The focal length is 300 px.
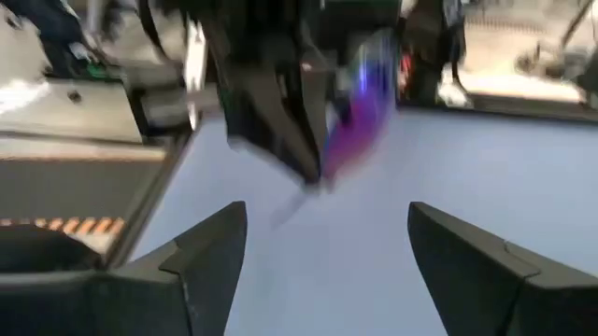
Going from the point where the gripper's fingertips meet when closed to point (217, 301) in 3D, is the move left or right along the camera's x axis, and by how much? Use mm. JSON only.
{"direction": "left", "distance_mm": 31}

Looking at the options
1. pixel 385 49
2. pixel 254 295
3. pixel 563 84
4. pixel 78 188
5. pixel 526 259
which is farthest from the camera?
pixel 563 84

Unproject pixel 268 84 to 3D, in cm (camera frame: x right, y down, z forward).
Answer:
(-1.7, -4.8, 17.5)

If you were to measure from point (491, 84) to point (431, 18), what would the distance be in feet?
0.74

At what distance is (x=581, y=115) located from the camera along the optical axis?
50.5 cm

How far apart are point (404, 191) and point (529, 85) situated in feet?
1.41

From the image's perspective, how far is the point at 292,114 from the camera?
183 mm

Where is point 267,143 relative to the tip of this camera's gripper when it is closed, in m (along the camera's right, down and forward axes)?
(-0.030, -0.034, 0.087)

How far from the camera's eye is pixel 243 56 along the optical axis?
0.18m

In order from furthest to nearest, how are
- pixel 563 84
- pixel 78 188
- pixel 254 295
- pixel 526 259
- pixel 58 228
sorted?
pixel 563 84
pixel 78 188
pixel 58 228
pixel 254 295
pixel 526 259

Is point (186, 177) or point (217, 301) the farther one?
point (186, 177)

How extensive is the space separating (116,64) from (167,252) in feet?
1.96

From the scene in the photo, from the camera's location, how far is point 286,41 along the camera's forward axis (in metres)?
0.19

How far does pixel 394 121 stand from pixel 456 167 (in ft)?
0.40

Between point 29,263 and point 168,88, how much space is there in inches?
8.28

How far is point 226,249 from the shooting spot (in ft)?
0.27

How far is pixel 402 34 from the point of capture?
18.67 inches

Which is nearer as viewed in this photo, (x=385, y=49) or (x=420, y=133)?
(x=385, y=49)

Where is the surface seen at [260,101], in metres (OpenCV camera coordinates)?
(-0.022, -0.038, 0.176)

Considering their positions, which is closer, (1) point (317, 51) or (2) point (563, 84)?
(1) point (317, 51)

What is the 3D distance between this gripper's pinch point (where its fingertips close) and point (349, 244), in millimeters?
196

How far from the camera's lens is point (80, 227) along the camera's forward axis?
0.29 m

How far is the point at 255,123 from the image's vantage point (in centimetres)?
18.9

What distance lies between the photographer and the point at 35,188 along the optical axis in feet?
1.06

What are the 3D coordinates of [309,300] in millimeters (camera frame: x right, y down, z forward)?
(9, 108, 248)

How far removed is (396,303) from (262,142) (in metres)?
0.17

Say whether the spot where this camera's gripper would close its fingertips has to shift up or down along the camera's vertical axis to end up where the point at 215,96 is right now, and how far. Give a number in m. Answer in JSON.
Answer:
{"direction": "up", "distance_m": 0.062}
